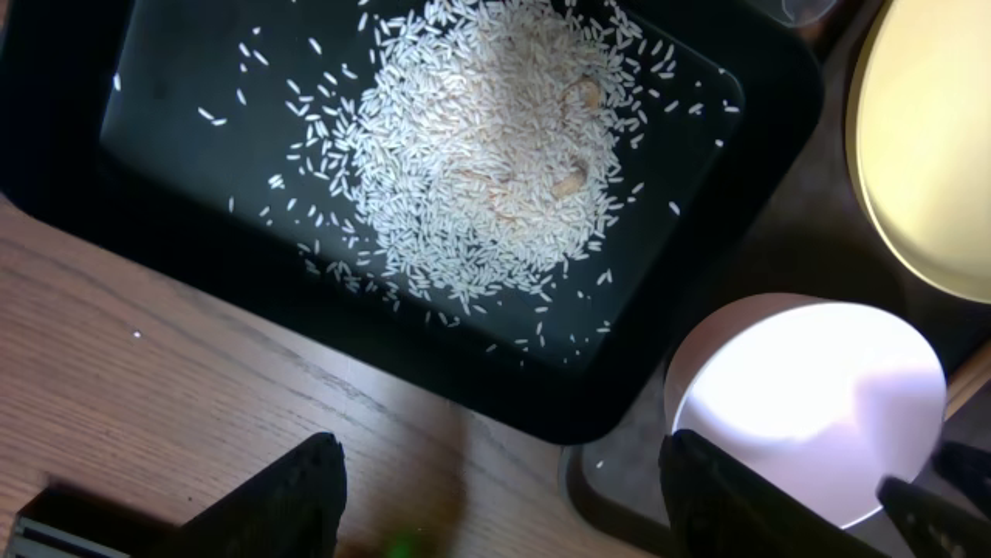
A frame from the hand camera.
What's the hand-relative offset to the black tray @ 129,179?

left 0.166 m, then up 0.014 m, then forward 0.150 m

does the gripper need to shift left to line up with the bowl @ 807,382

no

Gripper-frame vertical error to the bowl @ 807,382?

down 0.087 m

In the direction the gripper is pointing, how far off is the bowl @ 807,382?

0.136 m

